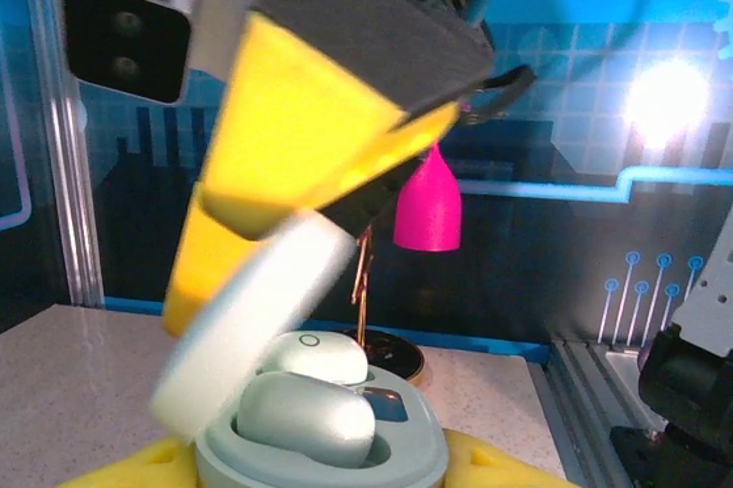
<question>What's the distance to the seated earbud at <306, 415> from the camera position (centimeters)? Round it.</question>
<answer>7 centimeters</answer>
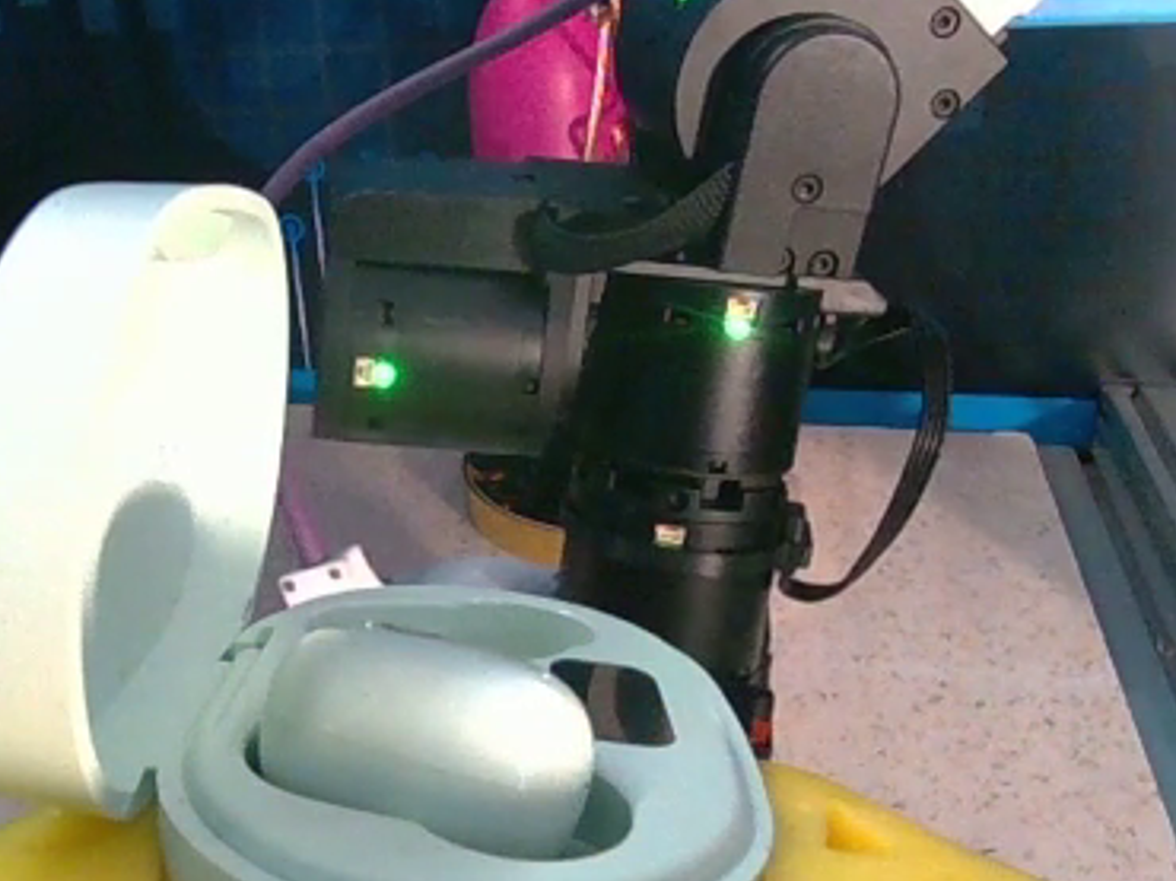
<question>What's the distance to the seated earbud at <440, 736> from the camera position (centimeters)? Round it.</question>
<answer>8 centimeters</answer>
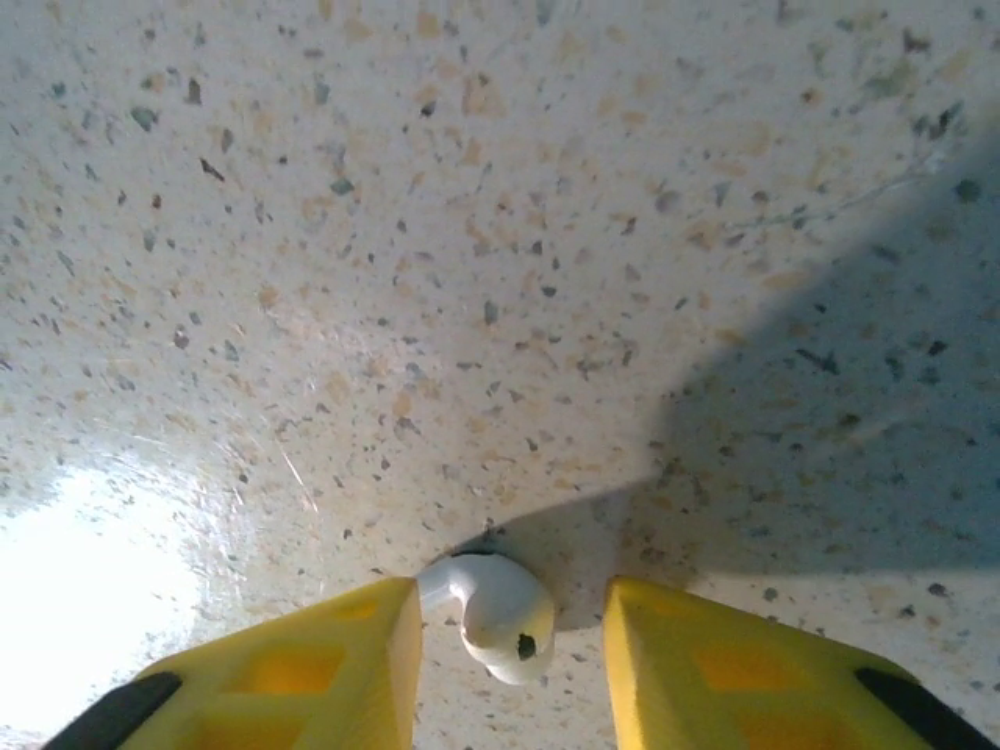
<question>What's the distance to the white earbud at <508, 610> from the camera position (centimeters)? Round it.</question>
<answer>9 centimeters</answer>
